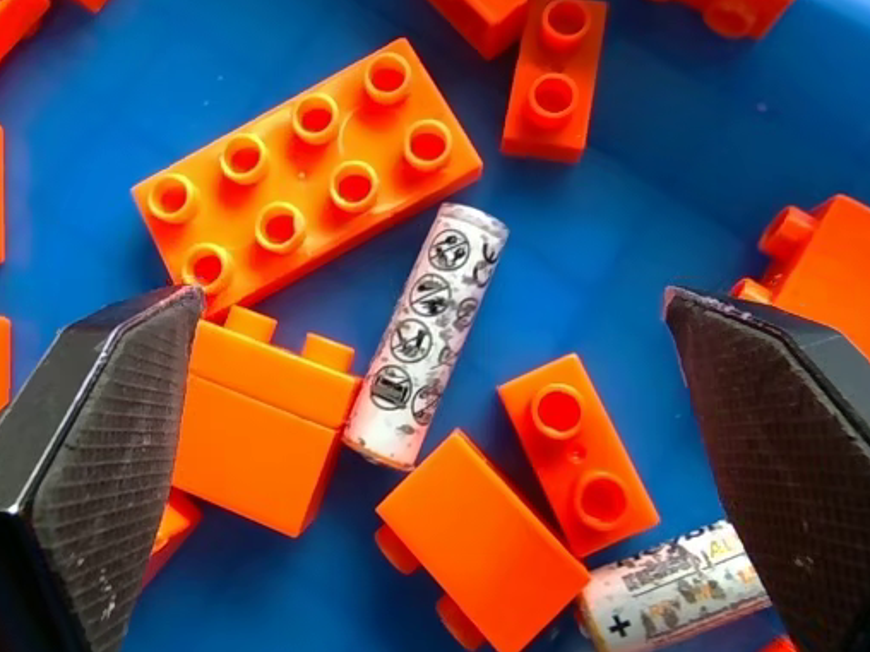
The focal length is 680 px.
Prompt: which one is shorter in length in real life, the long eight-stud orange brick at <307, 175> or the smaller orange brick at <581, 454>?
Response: the smaller orange brick

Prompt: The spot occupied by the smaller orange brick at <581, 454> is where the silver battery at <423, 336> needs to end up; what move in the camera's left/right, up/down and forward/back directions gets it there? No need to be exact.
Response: right by 1 inch; down by 1 inch; back by 0 inches

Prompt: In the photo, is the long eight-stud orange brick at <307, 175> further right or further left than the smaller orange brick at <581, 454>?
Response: left

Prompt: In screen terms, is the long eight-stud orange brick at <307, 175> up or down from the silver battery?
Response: up

